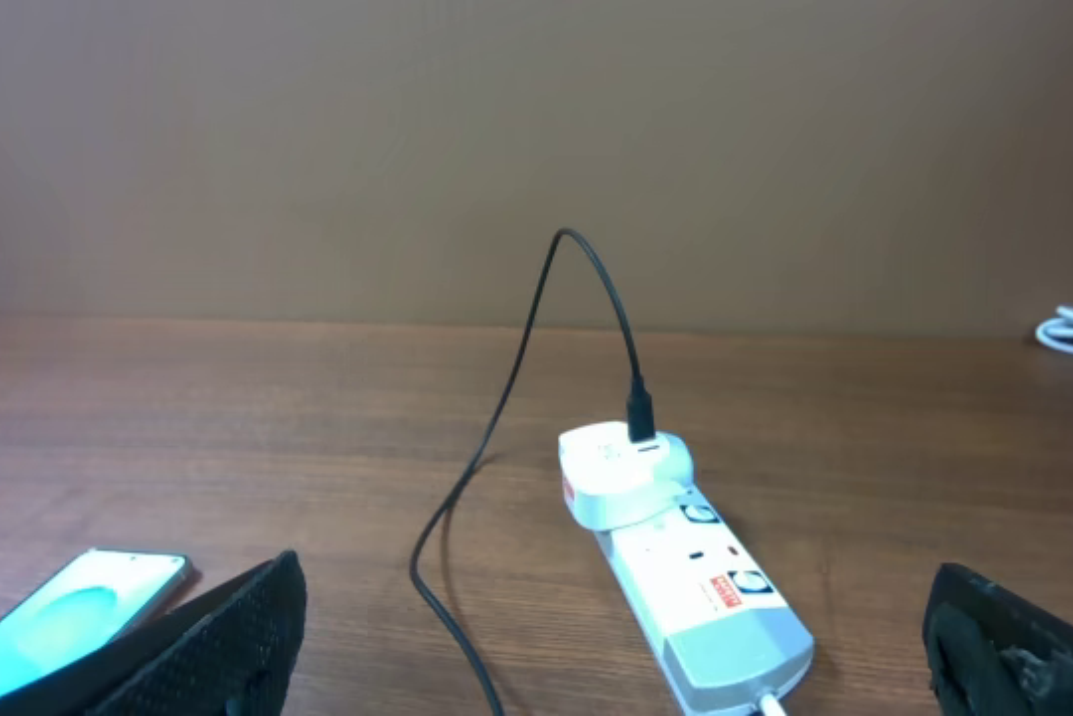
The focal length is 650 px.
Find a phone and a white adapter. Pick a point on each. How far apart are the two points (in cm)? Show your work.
Phone: pixel (112, 587), depth: about 33.3 cm
White adapter: pixel (726, 633), depth: about 28.3 cm
Difference across the image: about 31.2 cm
Depth difference = 33.3 - 28.3 = 5.0 cm
Straight-line distance = sqrt(difference across the image^2 + depth difference^2) = sqrt(31.2^2 + 5.0^2) = 31.6 cm
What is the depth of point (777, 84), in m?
0.541
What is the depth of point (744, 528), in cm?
38.2
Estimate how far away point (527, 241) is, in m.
0.626
